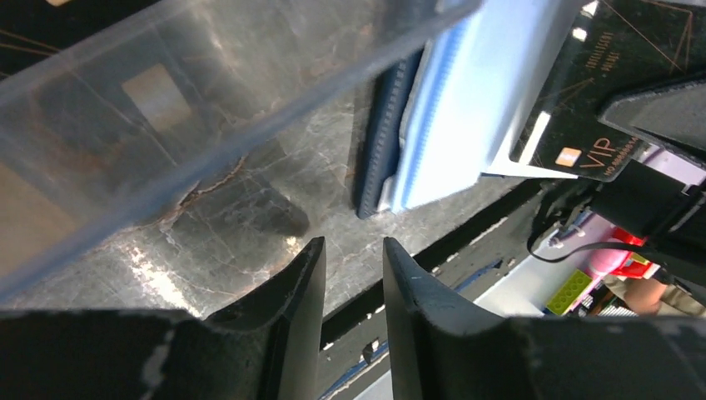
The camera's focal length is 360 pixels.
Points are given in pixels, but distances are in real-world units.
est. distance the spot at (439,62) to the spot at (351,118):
0.035 metres
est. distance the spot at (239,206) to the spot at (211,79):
0.044 metres
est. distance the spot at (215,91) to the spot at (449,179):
0.109 metres
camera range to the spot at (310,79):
0.111 metres
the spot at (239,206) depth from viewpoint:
0.122 metres
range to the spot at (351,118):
0.130 metres
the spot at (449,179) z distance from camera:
0.167 metres
